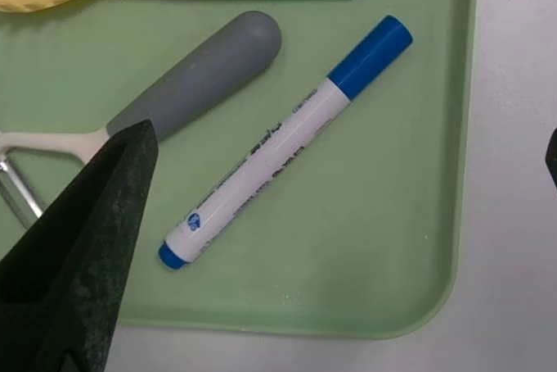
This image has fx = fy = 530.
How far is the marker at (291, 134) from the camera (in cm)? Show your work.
Actual size ≈ 14.6 cm
Edge pixels: (164, 262), (401, 24)
Size in the image = √((401 - 164)² + (262 - 24)²) = 336 px
Depth = focal length · actual size / size in the image = 530 · 14.6 / 336 = 23.0 cm
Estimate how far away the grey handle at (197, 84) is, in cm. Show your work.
Actual size ≈ 2.3 cm
Edge pixels: (179, 61), (213, 106)
Size in the image = √((213 - 179)² + (106 - 61)²) = 56 px
Depth = focal length · actual size / size in the image = 530 · 2.3 / 56 = 21.8 cm
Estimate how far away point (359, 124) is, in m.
0.24
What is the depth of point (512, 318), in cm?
24.6
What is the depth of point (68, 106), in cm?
24.4
